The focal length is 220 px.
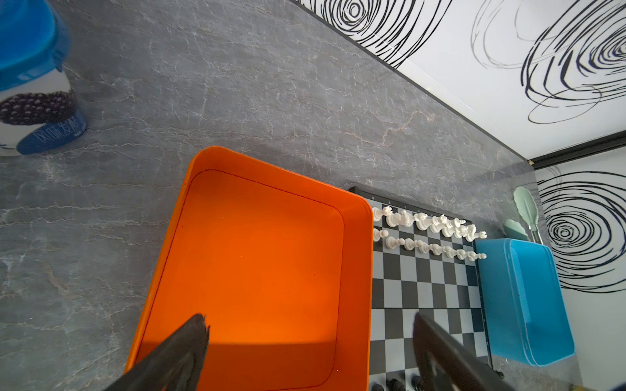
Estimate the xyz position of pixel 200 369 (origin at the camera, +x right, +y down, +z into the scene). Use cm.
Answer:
(-4.5, 6.4, 8.8)

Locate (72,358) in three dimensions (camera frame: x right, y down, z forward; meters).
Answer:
(-0.168, 0.105, 0.154)

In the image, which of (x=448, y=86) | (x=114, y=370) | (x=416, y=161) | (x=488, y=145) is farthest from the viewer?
(x=488, y=145)

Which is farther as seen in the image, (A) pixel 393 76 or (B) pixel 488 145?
(B) pixel 488 145

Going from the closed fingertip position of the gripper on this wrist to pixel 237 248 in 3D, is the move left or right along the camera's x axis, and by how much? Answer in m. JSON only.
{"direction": "left", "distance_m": 0.072}

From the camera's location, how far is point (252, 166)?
0.668 ft

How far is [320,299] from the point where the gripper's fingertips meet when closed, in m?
0.163

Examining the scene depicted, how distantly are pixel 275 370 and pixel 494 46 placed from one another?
2.003ft

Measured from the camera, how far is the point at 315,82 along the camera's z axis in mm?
323

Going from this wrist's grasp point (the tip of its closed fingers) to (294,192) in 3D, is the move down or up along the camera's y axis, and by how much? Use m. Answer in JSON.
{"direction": "up", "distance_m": 0.058}

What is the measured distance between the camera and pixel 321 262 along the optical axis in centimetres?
25.8

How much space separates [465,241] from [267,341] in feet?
1.187

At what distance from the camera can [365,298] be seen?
22.0cm

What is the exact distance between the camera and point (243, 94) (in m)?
0.263

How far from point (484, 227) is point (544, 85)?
0.324 m

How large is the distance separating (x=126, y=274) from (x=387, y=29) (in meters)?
0.513

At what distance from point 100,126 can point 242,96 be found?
0.445 feet

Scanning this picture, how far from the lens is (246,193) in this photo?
0.234 m

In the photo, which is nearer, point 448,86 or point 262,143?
point 262,143

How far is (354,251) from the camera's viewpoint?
253 millimetres

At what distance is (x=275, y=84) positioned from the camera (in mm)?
289

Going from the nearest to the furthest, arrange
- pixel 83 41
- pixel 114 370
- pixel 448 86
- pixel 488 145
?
pixel 114 370
pixel 83 41
pixel 448 86
pixel 488 145

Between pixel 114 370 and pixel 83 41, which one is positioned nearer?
pixel 114 370

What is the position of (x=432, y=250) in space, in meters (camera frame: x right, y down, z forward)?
(0.182, 0.072, 0.329)

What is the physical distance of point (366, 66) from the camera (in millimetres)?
390

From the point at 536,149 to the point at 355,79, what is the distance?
2.218ft

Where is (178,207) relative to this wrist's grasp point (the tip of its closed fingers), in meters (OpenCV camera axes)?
(-0.095, -0.045, 0.063)
